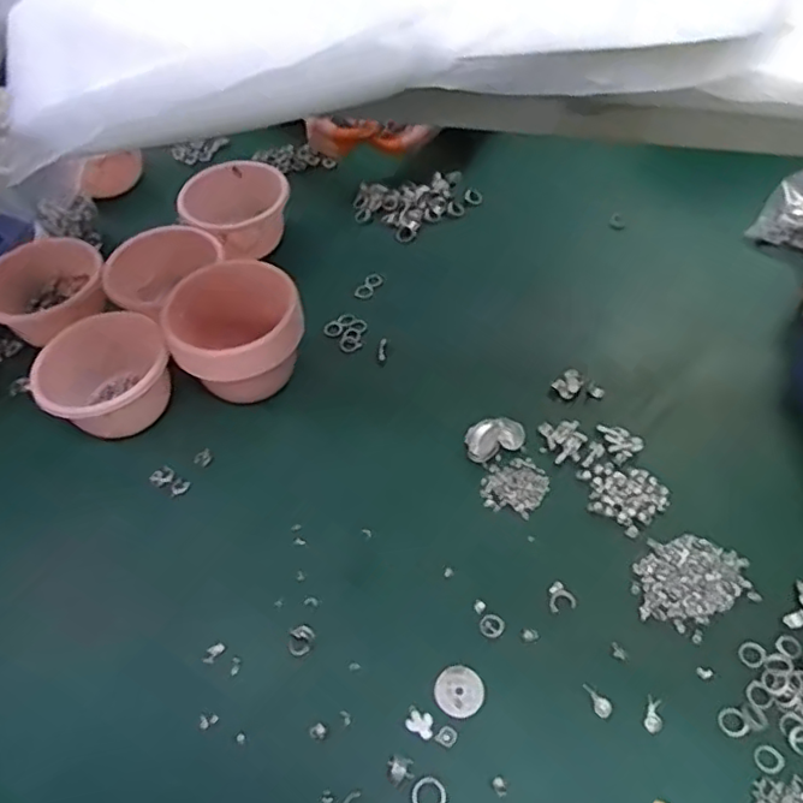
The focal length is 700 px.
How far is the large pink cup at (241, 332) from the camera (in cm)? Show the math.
Edges: (159, 324), (305, 324)
Real size ~ 17.0 cm
Size in pixels = 305 - 159 = 146 px
Distance = focal length * real size / size in pixels = 700 * 17.0 / 146 = 81.5 cm
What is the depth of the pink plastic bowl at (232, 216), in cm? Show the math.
Edges: (175, 203), (287, 203)
Real size ~ 15.9 cm
Size in pixels = 287 - 175 = 112 px
Distance = focal length * real size / size in pixels = 700 * 15.9 / 112 = 99.4 cm
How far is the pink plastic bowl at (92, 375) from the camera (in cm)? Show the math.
Edges: (28, 377), (171, 377)
Real size ~ 16.4 cm
Size in pixels = 171 - 28 = 143 px
Distance = focal length * real size / size in pixels = 700 * 16.4 / 143 = 80.3 cm
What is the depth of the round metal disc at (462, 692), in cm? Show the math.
Edges: (459, 664), (459, 720)
Real size ~ 4.9 cm
Size in pixels = 720 - 664 = 56 px
Distance = focal length * real size / size in pixels = 700 * 4.9 / 56 = 61.3 cm
